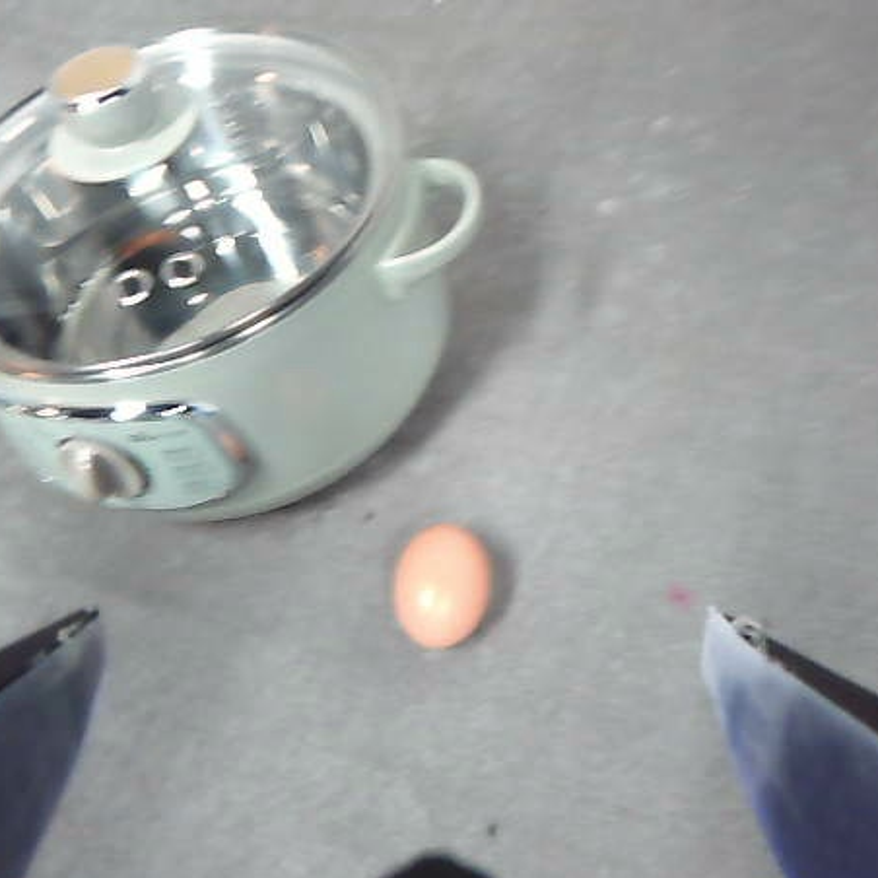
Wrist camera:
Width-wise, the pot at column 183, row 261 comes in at 10 inches.
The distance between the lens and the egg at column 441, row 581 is 15 inches.
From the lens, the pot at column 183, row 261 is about 20 inches away.
